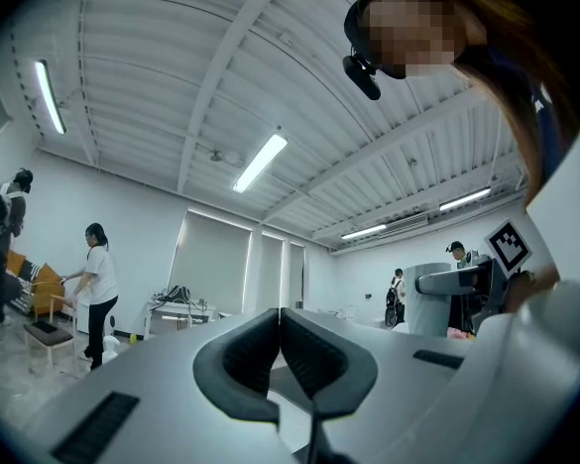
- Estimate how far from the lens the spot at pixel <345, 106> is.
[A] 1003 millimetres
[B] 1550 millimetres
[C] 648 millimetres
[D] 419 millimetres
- B
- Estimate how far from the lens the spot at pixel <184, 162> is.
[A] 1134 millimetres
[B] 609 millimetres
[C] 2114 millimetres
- C
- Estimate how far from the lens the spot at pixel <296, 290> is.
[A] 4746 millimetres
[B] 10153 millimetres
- A
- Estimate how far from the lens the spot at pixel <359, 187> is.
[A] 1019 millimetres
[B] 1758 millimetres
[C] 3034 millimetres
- C
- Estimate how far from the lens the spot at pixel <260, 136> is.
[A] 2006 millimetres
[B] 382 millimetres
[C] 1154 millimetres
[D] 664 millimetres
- A
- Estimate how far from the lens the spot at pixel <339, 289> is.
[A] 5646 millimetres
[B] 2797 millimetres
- A
